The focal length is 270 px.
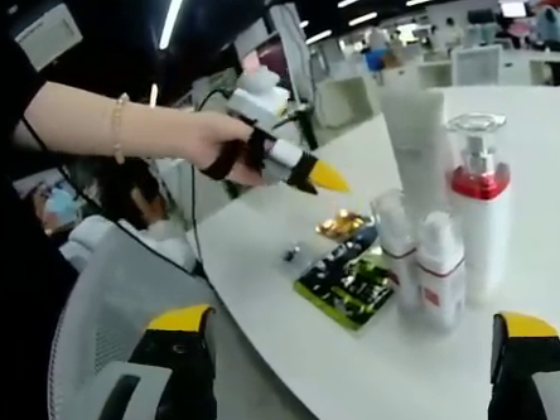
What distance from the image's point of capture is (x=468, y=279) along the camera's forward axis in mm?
169

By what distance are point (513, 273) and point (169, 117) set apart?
40.7cm

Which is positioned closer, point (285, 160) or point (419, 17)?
point (285, 160)

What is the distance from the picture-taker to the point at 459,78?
1.298 m

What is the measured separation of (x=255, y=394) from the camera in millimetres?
228

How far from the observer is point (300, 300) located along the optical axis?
0.296m

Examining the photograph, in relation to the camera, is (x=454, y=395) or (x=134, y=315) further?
(x=134, y=315)

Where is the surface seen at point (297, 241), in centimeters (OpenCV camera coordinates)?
(2.5, 4.8, 40.3)

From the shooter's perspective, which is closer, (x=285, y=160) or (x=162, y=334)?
(x=162, y=334)

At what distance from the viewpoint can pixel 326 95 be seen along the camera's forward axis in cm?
331.9

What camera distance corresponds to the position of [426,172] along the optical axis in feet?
0.550

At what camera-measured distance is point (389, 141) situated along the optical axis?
60.2 centimetres

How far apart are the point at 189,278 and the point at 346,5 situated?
17.557ft

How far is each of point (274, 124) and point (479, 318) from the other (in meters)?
0.316

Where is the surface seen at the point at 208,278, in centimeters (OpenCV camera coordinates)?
(-12.2, 11.2, 42.3)

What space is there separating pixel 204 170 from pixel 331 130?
3364 millimetres

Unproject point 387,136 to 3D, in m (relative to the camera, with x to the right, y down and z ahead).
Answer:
(0.279, -0.193, 0.638)

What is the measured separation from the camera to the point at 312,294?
293 mm

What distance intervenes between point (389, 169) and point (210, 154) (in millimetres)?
339

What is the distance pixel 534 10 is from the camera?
5.852 ft

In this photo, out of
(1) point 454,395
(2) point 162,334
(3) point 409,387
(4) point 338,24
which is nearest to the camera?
(2) point 162,334

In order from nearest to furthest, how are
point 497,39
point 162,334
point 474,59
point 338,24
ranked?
point 162,334, point 474,59, point 497,39, point 338,24

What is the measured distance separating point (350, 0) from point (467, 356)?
5405 millimetres
